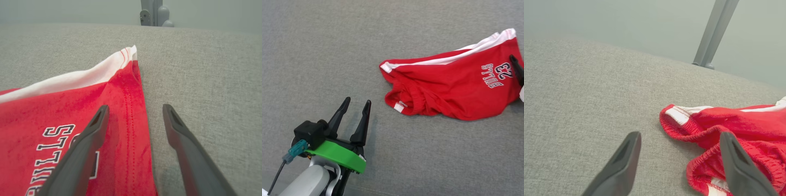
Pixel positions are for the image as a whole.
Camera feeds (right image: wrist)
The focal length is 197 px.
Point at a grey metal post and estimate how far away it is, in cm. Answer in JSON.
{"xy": [717, 26], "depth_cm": 64.0}
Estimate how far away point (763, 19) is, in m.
0.632
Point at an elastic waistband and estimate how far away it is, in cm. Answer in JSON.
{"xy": [707, 178], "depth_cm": 19.2}
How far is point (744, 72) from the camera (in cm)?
77.0
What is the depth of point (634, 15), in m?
0.602
